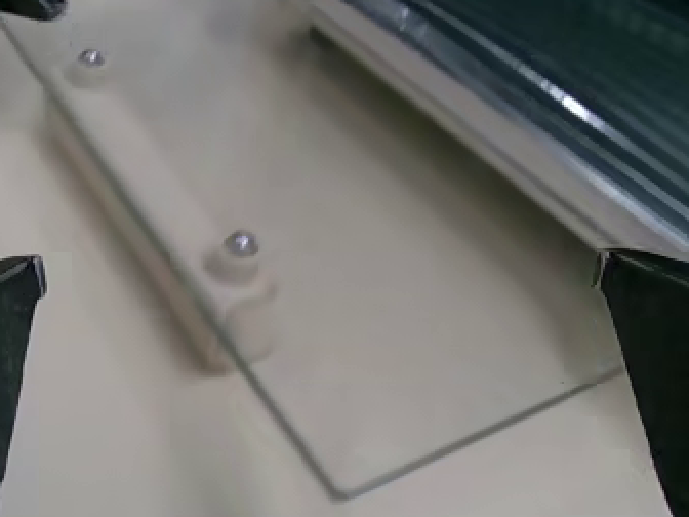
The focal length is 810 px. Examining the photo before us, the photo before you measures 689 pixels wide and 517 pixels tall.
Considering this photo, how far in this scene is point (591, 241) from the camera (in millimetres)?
296

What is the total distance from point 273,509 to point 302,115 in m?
0.20

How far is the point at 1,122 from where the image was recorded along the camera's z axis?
288mm

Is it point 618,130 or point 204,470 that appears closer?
point 204,470

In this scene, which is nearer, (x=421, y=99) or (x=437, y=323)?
(x=437, y=323)

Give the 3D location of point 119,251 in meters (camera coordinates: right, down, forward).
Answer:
(-0.070, -0.002, 0.249)

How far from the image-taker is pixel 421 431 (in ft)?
0.71

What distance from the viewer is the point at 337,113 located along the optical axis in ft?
1.16

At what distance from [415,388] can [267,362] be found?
0.137 feet

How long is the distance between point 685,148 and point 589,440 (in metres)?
0.14

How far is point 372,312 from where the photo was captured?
0.25m

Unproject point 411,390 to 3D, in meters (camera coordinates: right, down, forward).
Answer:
(0.018, 0.037, 0.229)

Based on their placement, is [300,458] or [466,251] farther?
[466,251]

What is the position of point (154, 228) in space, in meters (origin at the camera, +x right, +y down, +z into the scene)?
(-0.057, -0.009, 0.241)

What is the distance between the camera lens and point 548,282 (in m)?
0.29

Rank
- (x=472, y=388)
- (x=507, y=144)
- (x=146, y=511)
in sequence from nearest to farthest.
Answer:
(x=146, y=511) < (x=472, y=388) < (x=507, y=144)

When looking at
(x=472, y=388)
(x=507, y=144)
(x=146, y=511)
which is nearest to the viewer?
(x=146, y=511)

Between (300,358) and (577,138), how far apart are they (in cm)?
14.8

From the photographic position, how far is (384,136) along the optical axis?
0.34 m

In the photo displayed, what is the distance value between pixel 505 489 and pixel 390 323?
0.202 ft

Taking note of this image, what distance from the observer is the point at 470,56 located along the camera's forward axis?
1.153 ft

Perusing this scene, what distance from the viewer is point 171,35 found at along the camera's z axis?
38.1 cm

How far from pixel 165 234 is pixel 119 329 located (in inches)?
1.27
